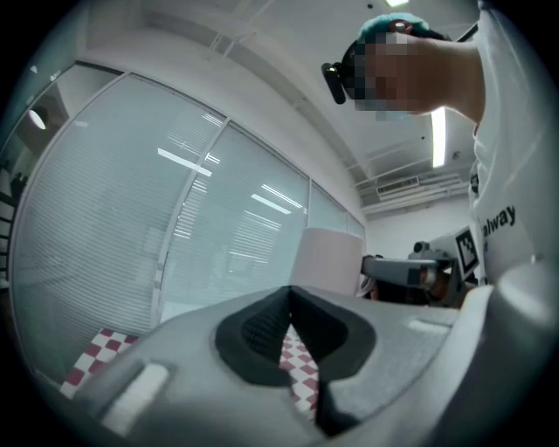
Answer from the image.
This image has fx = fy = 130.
What is the distance between the surface at (308, 144) and the surface at (224, 175), measured point to point?
a: 2867 mm
b: 1528 mm

b

What is the distance between the surface at (259, 282) and the surface at (256, 134), measured point to point?
a: 2333 mm
b: 1392 mm

b

What is the distance between the surface at (277, 102) and the surface at (265, 233), measured point to point?
a: 253 mm
b: 1905 mm
c: 972 mm
d: 496 mm

b

whether the surface at (288, 171) is farther from the viewer than the surface at (224, 175)
a: Yes
b: No

a

what depth is the surface at (308, 144) at
a: 403 mm
b: 1861 mm
c: 866 mm

b

Tell me which of the surface at (277, 102) and the surface at (259, 282) is more distant from the lens.
a: the surface at (259, 282)
b: the surface at (277, 102)

b

Tell me the distance from the camera to the surface at (256, 134).
a: 573 mm
b: 1185 mm
c: 2453 mm

b

